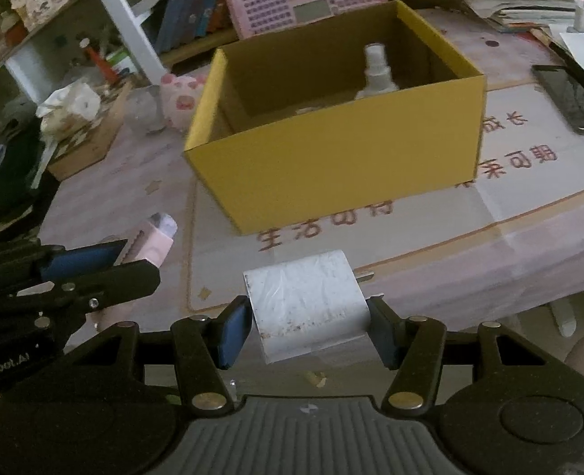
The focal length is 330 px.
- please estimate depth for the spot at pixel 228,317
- Roughly 11.3 cm from the viewpoint.
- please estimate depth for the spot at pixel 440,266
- Roughly 25.6 cm from the viewpoint.
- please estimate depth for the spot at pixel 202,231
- Roughly 35.9 cm from the viewpoint.
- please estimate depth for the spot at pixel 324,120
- Roughly 22.8 cm from the viewpoint.
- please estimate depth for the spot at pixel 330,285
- Roughly 14.1 cm from the viewpoint.
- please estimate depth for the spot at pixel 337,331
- Roughly 13.1 cm from the viewpoint.
